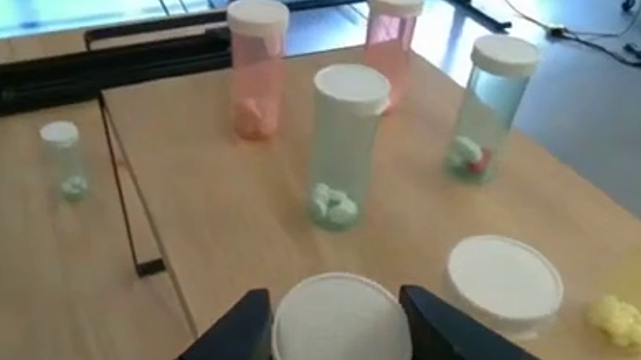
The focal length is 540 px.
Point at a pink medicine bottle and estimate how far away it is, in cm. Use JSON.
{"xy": [256, 17], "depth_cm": 22.7}
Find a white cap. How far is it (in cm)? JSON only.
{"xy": [341, 352], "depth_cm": 8.9}
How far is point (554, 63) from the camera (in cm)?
256.7
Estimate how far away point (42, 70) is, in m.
0.57
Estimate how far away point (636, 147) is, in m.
2.07
